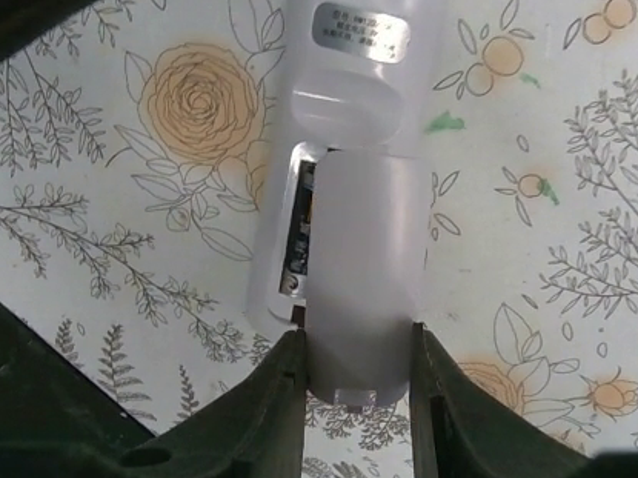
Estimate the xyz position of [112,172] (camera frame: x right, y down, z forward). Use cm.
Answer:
(-7.1, -2.3, 21.6)

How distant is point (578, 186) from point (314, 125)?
0.296ft

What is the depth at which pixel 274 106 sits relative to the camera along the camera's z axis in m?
0.201

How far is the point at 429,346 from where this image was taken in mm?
128

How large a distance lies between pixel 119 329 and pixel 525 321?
0.153 m

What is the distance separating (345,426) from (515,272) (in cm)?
9.1

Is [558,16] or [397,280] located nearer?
[397,280]

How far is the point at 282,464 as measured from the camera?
0.090m

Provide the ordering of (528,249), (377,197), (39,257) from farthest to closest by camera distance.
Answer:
(39,257)
(528,249)
(377,197)

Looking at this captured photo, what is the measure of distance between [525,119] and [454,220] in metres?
0.040

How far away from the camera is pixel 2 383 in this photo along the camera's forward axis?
0.841 ft

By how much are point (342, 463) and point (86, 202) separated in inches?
5.55

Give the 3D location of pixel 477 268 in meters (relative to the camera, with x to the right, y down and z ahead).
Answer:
(0.056, 0.010, 0.210)

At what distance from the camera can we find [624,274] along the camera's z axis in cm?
20.3

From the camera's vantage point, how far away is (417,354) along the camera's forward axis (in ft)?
0.408

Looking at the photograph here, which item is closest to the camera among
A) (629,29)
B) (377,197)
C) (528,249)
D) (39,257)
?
(377,197)

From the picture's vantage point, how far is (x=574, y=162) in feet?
0.635

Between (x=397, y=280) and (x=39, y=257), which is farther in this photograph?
(x=39, y=257)

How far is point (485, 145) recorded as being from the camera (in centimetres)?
19.6

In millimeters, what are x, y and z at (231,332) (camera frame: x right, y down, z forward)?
(-33, 36, 231)

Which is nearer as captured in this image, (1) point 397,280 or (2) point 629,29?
(1) point 397,280

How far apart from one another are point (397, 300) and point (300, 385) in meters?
0.041

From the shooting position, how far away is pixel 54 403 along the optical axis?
0.256 metres
